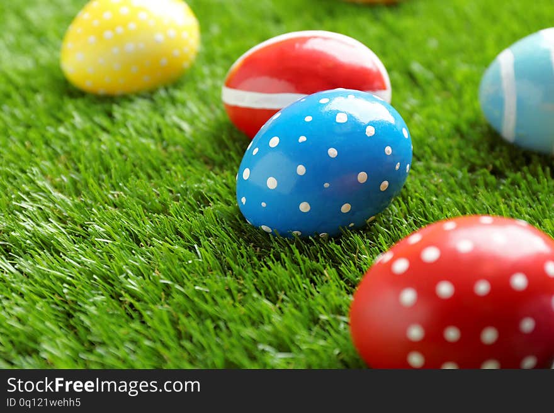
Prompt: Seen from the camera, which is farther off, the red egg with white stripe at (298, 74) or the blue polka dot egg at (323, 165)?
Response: That's the red egg with white stripe.

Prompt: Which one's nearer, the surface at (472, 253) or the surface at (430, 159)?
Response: the surface at (472, 253)

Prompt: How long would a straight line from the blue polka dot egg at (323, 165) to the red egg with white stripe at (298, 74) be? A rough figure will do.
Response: Around 0.05 m, point to point.

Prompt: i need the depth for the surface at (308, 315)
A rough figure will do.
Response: Around 0.27 m.

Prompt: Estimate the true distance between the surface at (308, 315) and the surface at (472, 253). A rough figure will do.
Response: Around 0.05 m.

